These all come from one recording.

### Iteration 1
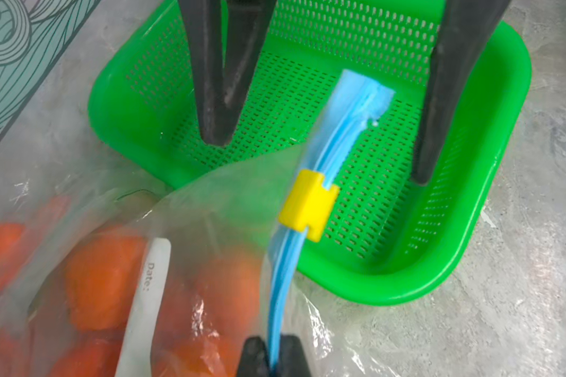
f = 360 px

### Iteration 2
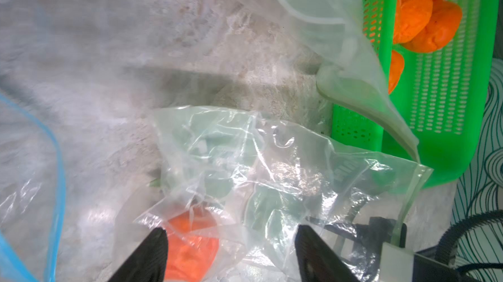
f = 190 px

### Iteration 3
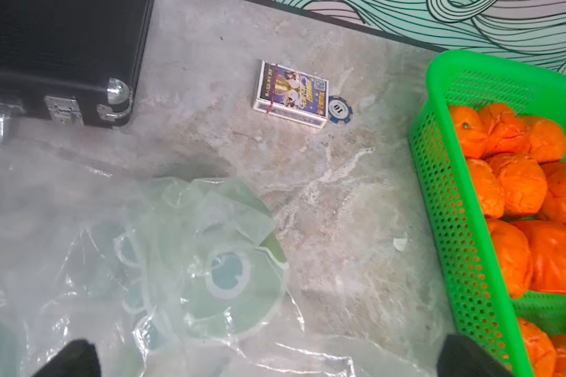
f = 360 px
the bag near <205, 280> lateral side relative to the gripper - Left.
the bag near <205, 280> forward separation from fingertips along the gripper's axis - 168 mm.
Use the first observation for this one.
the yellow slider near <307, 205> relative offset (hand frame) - Right: 9 mm, up: 40 mm, forward: 5 mm.
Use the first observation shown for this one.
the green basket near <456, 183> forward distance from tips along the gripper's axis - 167 mm.
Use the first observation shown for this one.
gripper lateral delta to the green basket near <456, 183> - Right: 142 mm.
